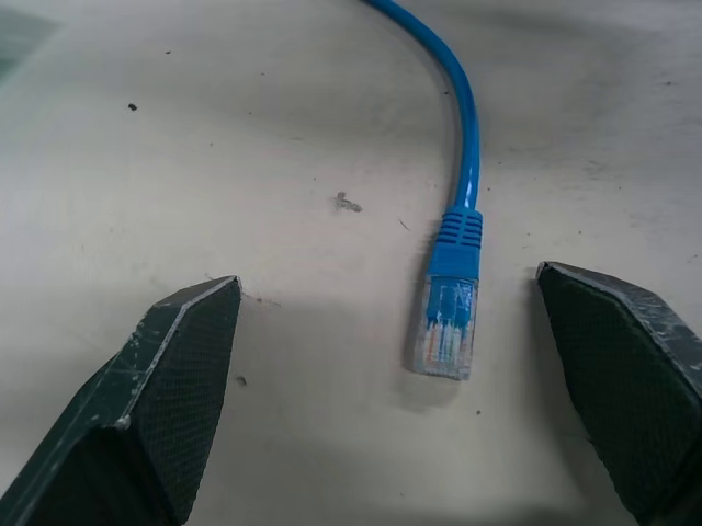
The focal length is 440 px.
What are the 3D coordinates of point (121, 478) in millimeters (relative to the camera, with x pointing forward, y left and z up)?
(58, 31, -29)

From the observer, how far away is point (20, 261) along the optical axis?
11.1 centimetres

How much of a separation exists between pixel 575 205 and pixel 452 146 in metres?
0.036

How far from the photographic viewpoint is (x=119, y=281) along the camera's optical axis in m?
0.108

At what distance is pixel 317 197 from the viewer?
117 mm

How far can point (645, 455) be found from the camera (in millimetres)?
64

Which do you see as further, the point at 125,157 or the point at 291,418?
the point at 125,157

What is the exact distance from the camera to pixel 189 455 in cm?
7.0

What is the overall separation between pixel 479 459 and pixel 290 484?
0.038 meters

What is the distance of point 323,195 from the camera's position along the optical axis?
0.117m

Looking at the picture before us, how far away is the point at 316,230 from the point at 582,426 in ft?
0.244

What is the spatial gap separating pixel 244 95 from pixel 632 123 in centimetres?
11.7

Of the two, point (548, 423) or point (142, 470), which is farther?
point (548, 423)

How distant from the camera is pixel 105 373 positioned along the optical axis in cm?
6.3

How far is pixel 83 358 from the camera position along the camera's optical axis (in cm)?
9.8

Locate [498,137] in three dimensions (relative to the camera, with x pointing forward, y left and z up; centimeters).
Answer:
(12.2, -4.2, 3.6)

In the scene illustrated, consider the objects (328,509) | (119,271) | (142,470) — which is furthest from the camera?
(119,271)

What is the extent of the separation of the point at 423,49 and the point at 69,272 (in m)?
0.124

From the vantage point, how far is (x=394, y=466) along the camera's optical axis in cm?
8.6

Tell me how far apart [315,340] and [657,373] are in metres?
0.065

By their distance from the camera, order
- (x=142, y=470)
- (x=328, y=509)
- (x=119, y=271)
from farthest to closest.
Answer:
(x=119, y=271), (x=328, y=509), (x=142, y=470)

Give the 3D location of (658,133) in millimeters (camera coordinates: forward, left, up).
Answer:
(123, -89, 38)

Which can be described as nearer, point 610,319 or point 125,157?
point 610,319
